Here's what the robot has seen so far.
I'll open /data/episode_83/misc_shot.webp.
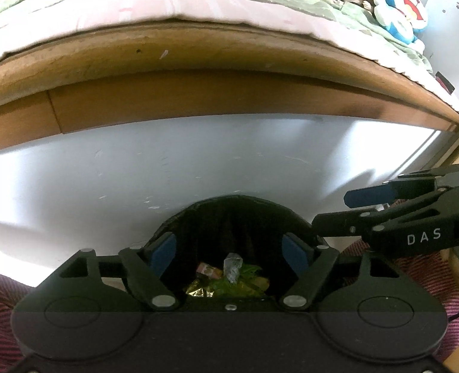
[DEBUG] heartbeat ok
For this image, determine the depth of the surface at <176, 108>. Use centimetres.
About 13.1 centimetres

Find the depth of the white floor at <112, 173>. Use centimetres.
About 18.8 centimetres

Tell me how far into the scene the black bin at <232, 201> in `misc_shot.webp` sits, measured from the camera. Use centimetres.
About 29.9 centimetres

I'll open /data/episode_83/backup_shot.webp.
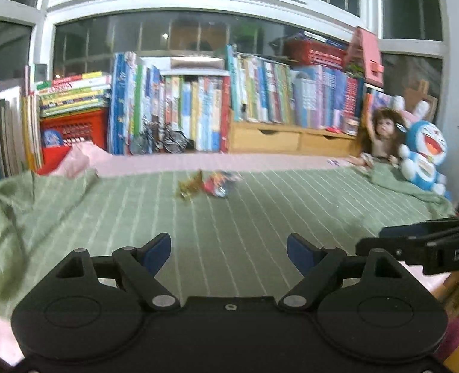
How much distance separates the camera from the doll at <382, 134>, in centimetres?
About 61.5 centimetres

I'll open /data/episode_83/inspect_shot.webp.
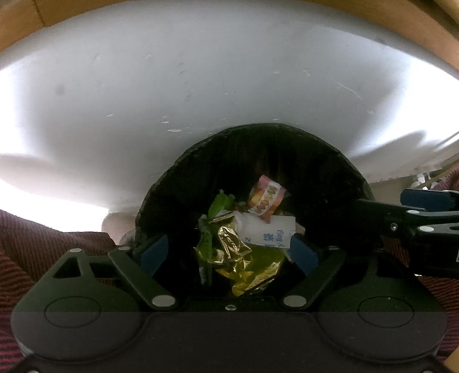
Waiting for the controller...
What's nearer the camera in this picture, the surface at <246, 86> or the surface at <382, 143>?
The surface at <246, 86>

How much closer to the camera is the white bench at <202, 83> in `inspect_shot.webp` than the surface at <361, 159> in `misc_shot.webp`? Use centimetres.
18.1 centimetres

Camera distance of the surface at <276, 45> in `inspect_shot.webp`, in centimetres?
About 14.2 centimetres

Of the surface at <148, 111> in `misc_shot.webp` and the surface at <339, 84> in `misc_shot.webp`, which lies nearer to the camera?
The surface at <148, 111> in `misc_shot.webp`

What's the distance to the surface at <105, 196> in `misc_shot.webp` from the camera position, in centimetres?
About 21.1 centimetres

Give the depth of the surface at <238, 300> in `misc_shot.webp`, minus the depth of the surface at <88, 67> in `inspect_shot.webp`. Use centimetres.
-6.3 centimetres

